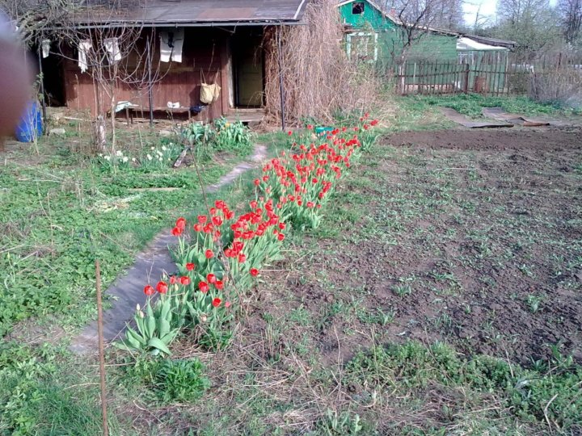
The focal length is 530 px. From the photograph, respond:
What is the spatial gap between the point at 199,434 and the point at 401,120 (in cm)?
1231

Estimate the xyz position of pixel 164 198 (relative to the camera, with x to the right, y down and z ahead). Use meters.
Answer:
(-1.57, -0.25, 6.66)

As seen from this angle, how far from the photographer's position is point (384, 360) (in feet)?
10.5

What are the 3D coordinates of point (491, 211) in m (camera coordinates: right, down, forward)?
(2.28, -0.07, 6.09)

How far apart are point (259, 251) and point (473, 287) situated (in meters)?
1.69

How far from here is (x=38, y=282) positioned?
411cm

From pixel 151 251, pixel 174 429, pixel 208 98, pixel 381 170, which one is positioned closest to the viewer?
pixel 174 429

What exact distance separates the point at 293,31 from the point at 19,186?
7241 mm

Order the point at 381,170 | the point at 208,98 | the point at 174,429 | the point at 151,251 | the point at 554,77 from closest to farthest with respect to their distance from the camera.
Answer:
the point at 174,429
the point at 151,251
the point at 381,170
the point at 208,98
the point at 554,77

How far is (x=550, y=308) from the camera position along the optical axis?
3.82 metres

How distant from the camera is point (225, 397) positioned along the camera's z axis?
2.96 m

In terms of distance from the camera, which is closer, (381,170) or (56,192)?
(56,192)

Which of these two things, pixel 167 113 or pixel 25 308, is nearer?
pixel 25 308

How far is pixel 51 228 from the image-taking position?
514 centimetres

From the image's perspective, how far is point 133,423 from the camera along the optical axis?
2.73 meters

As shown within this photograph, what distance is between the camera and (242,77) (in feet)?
50.7

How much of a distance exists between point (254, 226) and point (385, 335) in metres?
1.32

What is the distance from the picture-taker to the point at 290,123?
12.4m

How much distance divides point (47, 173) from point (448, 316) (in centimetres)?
618

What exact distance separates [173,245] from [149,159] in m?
3.35

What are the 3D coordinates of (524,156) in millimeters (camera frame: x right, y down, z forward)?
(4043, -1072, 9273)

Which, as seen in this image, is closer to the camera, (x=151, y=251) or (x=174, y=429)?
(x=174, y=429)

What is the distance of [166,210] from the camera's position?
20.5ft
